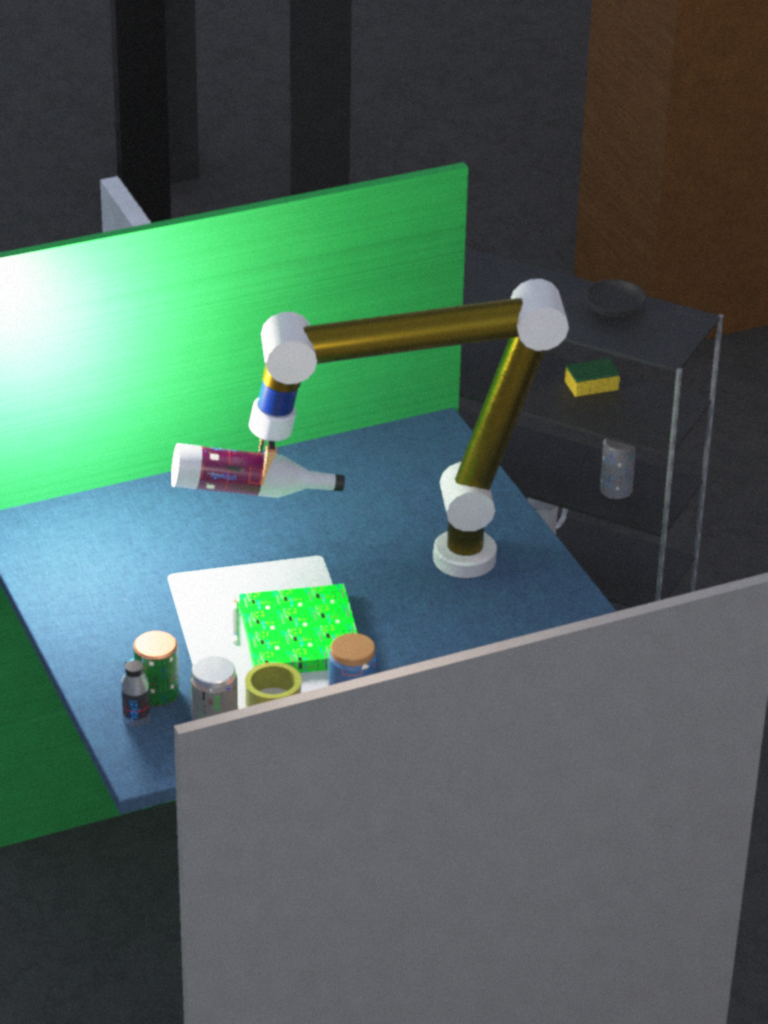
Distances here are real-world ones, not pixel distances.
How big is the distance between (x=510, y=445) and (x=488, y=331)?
1.059 m

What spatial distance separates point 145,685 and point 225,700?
0.146 meters

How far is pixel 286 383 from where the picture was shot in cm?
477.1

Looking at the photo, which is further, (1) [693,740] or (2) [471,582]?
(2) [471,582]

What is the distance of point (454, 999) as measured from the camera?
4.638 m

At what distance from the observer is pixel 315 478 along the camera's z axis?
4951mm

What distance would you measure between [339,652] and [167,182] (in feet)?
10.515

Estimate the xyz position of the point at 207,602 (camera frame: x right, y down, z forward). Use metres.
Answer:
(-0.314, 0.161, 4.991)

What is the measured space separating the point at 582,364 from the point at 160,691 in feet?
4.387

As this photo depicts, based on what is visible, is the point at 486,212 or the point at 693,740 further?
the point at 486,212

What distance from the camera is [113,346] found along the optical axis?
5108mm

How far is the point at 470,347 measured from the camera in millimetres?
5761

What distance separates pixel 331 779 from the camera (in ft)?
13.908

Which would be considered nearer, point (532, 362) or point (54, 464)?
point (532, 362)

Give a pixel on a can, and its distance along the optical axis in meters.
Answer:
[159, 666], 4.701 meters

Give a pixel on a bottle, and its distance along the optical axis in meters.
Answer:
[245,473], 4.902 meters

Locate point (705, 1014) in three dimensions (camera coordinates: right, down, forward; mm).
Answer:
(566, 884, 4935)

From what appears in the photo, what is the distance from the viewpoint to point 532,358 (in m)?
4.825

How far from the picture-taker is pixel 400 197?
5.182m
